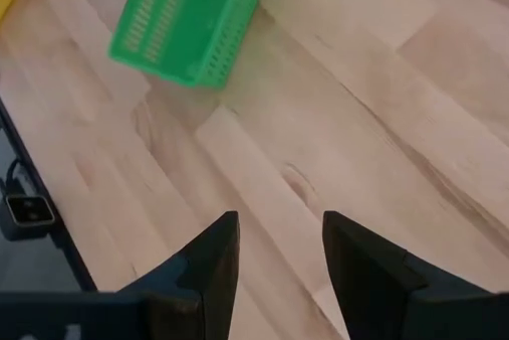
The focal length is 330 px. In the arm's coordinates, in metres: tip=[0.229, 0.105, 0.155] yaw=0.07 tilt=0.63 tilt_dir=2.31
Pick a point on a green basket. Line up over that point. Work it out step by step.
Green basket: pixel (184, 20)
Spot straight below the gripper: (353, 213)
Gap right in the image ≈ -0.164 m
Gap up in the image ≈ 0.201 m
Image right, in the arm's axes = (cos(yaw), sin(yaw)) = (cos(0.07), sin(0.07)) = (0.998, 0.070)
Image up, in the arm's axes = (-sin(yaw), cos(yaw)) = (-0.070, 0.998)
Move = gap right × image right + gap up × image up = -0.164 × (0.998, 0.070) + 0.201 × (-0.070, 0.998) = (-0.178, 0.189) m
Target = tip + move = (0.229, 0.105) + (-0.178, 0.189) = (0.051, 0.294) m
Length of the move = √((-0.178)² + 0.189²) = 0.260 m
Already lined up (within 0.02 m)? 0.260 ≥ 0.02, so no
